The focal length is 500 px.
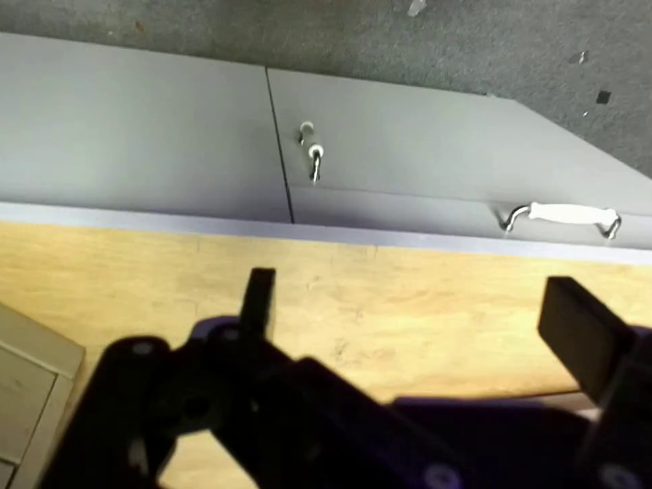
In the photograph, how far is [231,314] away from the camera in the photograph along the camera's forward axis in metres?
0.490

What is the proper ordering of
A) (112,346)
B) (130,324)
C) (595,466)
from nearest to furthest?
(595,466)
(112,346)
(130,324)

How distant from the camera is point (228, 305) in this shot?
19.05 inches

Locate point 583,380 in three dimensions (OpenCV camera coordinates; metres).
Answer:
(0.069, 0.037, 0.137)

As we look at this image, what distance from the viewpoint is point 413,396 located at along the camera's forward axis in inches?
23.04

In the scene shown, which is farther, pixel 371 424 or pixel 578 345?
pixel 578 345

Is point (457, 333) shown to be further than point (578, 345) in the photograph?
Yes

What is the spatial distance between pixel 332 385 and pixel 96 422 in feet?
0.137

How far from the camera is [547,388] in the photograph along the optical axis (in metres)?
0.619

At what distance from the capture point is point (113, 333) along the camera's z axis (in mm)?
482

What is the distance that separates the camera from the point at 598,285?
0.531 metres

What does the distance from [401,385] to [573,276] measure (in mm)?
219

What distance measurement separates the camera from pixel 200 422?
11.5cm

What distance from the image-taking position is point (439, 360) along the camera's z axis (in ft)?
1.846

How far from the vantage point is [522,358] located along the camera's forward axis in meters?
0.579

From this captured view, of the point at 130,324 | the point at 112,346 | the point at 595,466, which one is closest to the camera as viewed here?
the point at 595,466

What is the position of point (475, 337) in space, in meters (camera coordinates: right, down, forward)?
(0.161, 0.101, 0.549)

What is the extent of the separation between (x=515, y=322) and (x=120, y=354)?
0.508m

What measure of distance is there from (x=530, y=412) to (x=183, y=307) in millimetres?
423

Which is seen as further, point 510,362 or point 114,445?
point 510,362

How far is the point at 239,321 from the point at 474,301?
43.2cm

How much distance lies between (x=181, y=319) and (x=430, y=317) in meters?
0.253

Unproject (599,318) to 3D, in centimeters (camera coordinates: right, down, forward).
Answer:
(7.0, 1.9, 13.2)
